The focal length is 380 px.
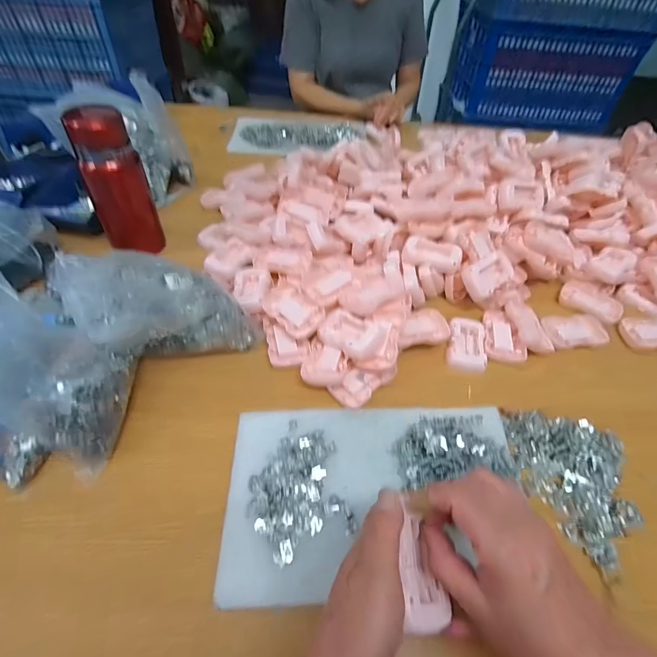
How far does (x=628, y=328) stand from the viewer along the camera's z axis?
0.579 meters

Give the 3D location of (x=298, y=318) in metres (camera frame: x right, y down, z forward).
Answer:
(-0.040, -0.013, 0.511)

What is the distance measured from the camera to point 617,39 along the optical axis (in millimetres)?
2005

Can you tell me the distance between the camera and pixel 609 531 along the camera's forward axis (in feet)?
1.238

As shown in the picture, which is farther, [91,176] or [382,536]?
[91,176]

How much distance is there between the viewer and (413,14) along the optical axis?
3.768ft

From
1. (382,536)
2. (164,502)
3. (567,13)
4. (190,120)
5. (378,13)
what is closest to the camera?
(382,536)

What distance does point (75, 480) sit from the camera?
0.383 metres

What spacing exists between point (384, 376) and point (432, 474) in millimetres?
137

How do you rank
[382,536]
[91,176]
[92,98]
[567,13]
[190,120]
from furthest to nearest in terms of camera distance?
1. [567,13]
2. [190,120]
3. [92,98]
4. [91,176]
5. [382,536]

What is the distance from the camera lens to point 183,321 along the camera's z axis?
485 millimetres

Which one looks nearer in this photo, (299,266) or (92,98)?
(299,266)

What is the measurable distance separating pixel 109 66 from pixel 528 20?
86.01 inches

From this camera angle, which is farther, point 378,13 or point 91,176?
point 378,13

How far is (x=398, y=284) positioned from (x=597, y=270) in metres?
0.356

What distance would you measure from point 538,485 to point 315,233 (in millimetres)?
456

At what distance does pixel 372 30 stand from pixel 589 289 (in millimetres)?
1004

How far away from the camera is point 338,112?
1.154m

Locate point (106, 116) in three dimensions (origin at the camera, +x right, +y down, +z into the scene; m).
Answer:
(-0.296, -0.282, 0.517)

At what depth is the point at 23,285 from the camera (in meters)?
0.604

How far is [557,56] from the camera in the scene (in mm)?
2080

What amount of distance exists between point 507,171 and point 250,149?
588mm

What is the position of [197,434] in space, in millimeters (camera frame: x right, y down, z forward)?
(-166, 135, 483)
